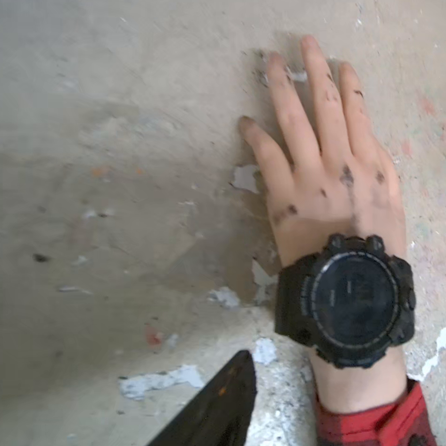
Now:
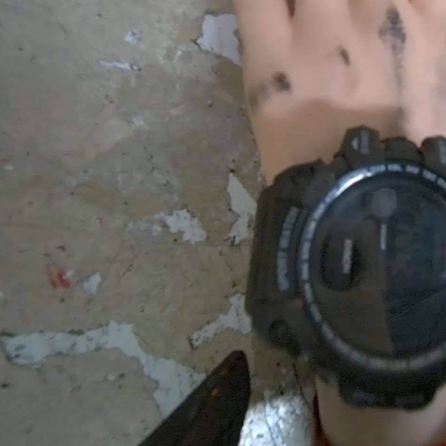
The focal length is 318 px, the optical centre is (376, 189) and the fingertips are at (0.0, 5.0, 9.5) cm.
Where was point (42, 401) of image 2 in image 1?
[142, 422]
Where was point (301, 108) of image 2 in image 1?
[303, 222]
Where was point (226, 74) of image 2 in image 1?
[248, 199]
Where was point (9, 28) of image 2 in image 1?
[129, 190]
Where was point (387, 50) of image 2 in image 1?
[344, 187]
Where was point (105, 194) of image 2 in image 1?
[181, 282]
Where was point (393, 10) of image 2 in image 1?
[346, 166]
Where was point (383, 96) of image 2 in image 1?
[344, 211]
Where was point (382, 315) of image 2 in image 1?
[350, 324]
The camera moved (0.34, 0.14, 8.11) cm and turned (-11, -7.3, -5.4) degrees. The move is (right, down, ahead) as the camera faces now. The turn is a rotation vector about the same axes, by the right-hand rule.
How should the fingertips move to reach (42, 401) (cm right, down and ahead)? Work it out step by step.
In image 1: (142, 422)
Lens distortion: small
Corrected for the turn = (142, 422) rotated by (11, 7.3, 5.4) degrees = (204, 309)
Parallax in x = 204 - 42 = 162 px
Pixels from centre = 204 - 376 = -172 px
Depth = (focal length * move right - pixels from centre * move ahead) / parallax = (318 * 0.34 - (-172) * 8.11) / 162 = (108.12 - (-1394.92)) / 162 = 1503.04 / 162 = 9.3 cm
Right of the camera ~ -9.8 cm
Down from the camera ~ 5.8 cm
From the fingertips = (right, down, depth) - fingertips = (-9.8, 5.8, 9.3) - (0.0, 5.0, 9.5) = (-9.8, 0.8, -0.2) cm
If I closed now, would that point be between the fingertips? no
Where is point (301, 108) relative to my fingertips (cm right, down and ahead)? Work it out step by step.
In image 1: (303, 222)
Lens distortion: small, but non-square pixels can throw off triangulation
Depth ~ 8.7 cm
Right of the camera = (x - centre x) * depth / focal length = (301 - 376) * 8.7 / 318 = -2.1 cm
Down from the camera = (y - centre y) * depth / focal length = (108 - 189) * 8.7 / 318 = -2.2 cm
From the fingertips = (right, down, depth) - fingertips = (-2.1, -2.2, 8.7) - (0.0, 5.0, 9.5) = (-2.1, -7.2, -0.8) cm
If I closed now, would that point be between the fingertips? no
